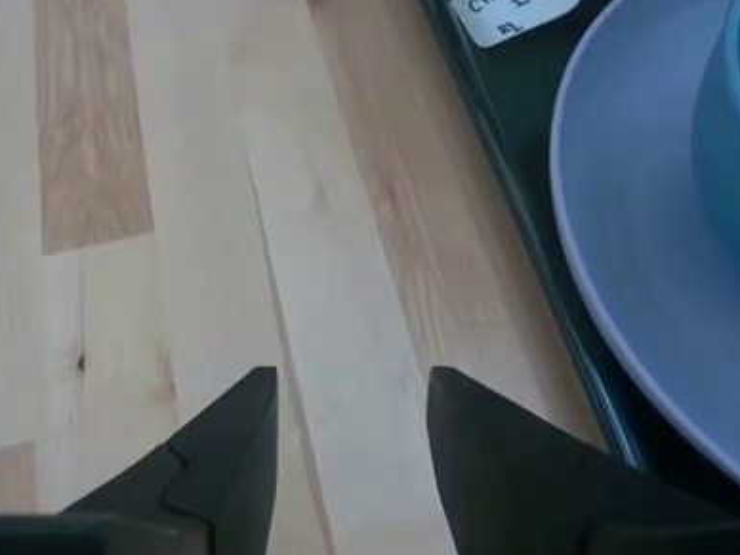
**Question:** Give me the depth of pixel (x=634, y=147). I need it in meters. Number only.
**Answer:** 0.242

**Question:** which of pixel (x=306, y=454) and pixel (x=149, y=208) does the camera see from farther away
**Answer:** pixel (x=149, y=208)

**Question:** Compute the depth of pixel (x=143, y=138) in camera coordinates. I need it in meters. Number only.
**Answer:** 0.264

**Question:** What's the distance from my viewpoint to pixel (x=130, y=483) (meters)? Number only.
**Answer:** 0.060

**Question:** Of pixel (x=172, y=31) and pixel (x=376, y=306), which is a longer way from the camera?
**Answer:** pixel (x=172, y=31)

**Question:** Distance of pixel (x=376, y=306) relative to pixel (x=143, y=138) (meters)? Number only.
**Answer:** 0.131

**Question:** What is the Euclidean distance between pixel (x=634, y=147) and pixel (x=130, y=483) (meters)? Number only.
**Answer:** 0.231

**Question:** Work out how far pixel (x=149, y=208) is from pixel (x=172, y=31). I need it in meters. Number only.
**Answer:** 0.107

